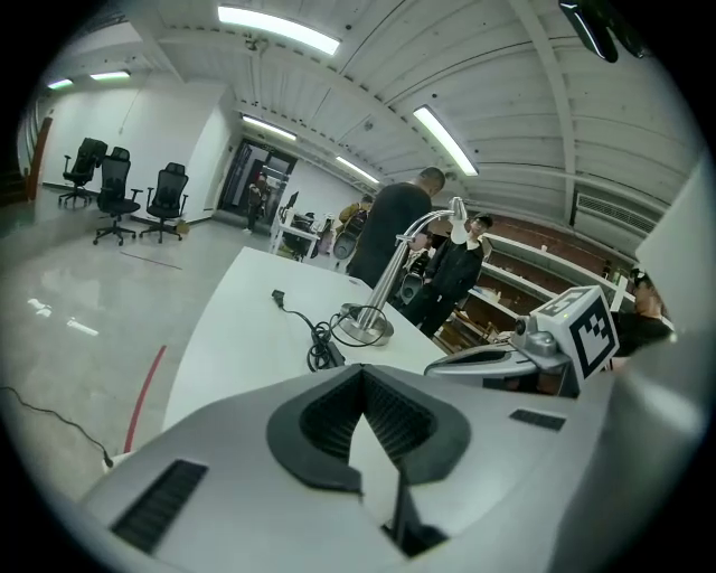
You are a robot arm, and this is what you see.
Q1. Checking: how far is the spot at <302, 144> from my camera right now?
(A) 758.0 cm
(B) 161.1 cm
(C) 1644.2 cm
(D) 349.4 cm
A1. (D) 349.4 cm

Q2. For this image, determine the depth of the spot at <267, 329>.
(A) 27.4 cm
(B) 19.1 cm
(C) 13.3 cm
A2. (A) 27.4 cm

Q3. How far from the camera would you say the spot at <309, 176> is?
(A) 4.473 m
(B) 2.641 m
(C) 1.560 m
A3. (A) 4.473 m

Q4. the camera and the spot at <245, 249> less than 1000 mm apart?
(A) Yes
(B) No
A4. (A) Yes

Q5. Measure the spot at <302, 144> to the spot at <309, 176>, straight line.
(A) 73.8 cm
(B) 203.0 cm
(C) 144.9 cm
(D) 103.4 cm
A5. (D) 103.4 cm

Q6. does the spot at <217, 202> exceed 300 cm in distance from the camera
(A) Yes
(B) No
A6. (A) Yes

